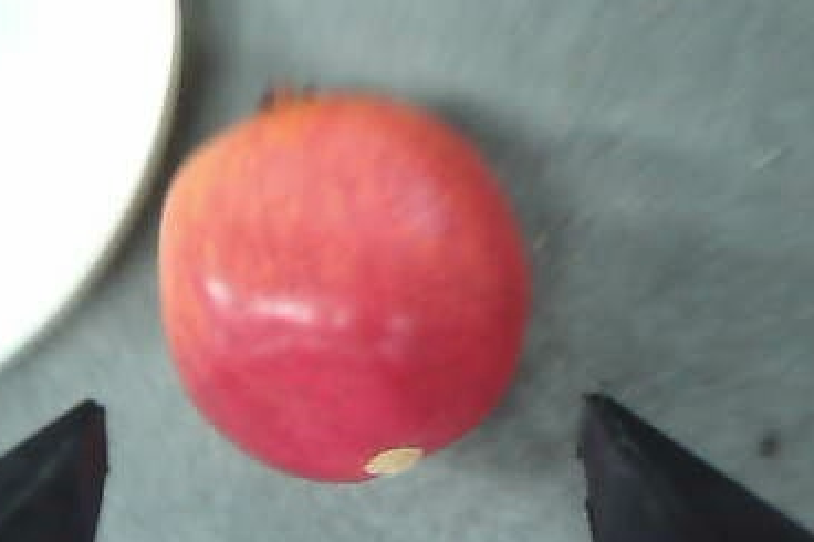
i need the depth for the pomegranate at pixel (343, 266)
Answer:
176 mm
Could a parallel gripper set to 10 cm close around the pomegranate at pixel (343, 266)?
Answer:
yes
